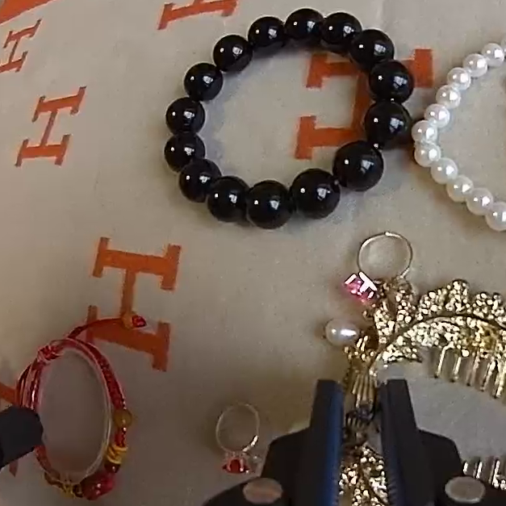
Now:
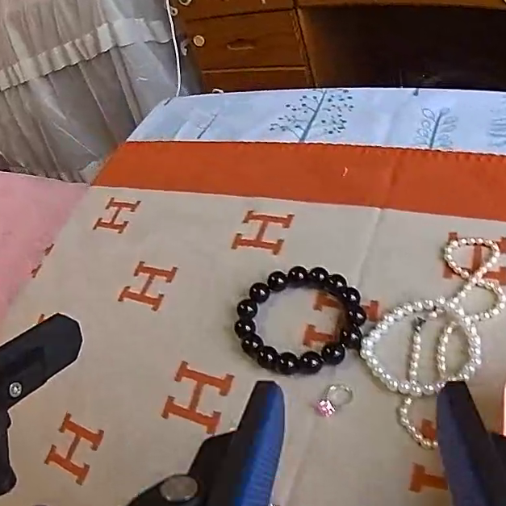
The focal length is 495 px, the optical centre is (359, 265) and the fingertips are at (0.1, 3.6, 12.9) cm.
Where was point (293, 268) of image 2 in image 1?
[256, 23]
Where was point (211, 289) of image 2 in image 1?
[131, 102]
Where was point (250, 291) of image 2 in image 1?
[186, 83]
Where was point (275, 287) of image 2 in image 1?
[230, 66]
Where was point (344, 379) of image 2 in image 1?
[388, 218]
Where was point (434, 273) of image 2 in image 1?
out of view
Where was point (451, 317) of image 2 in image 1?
out of view
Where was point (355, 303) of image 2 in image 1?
[385, 57]
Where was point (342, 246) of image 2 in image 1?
out of view
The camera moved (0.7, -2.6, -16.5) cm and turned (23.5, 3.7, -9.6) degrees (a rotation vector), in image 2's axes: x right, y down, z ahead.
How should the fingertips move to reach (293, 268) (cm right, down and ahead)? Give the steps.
Match in image 1: (256, 23)
Lens distortion: too large to triangulate
Depth by eye ≈ 35.4 cm
Right of the camera = (x − centre x) × depth / focal length = (293 − 359) × 35.4 / 495 = -4.7 cm
Down from the camera = (y − centre y) × depth / focal length = (268 − 265) × 35.4 / 495 = 0.2 cm
Offset = (right, down, depth) − fingertips = (-4.7, 0.2, 35.4) − (0.1, 3.6, 12.9) = (-4.8, -3.4, 22.5) cm
Between the fingers? no
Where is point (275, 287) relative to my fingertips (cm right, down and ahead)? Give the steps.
Match in image 1: (230, 66)
Lens distortion: significant, but it mostly cancels in the depth
Without the rotation = (230, 66) rotated by (-23.5, -3.7, 9.6) degrees = (223, 257)
Disparity in x = 223 − 275 = -52 px
Pixels from centre = 223 − 359 = -136 px
Depth = (focal length × move right − pixels from centre × move ahead) / disparity = (495 × 0.7 − (-136) × (-16.5)) / (-52) = (346.5 − 2244) / (-52) = -1897.5 / (-52) = 36.5 cm
Right of the camera = (x − centre x) × depth / focal length = (275 − 359) × 36.5 / 495 = -6.2 cm
Down from the camera = (y − centre y) × depth / focal length = (287 − 265) × 36.5 / 495 = 1.6 cm
Offset = (right, down, depth) − fingertips = (-6.2, 1.6, 36.5) − (0.1, 3.6, 12.9) = (-6.3, -2.0, 23.6) cm
Between the fingers? no
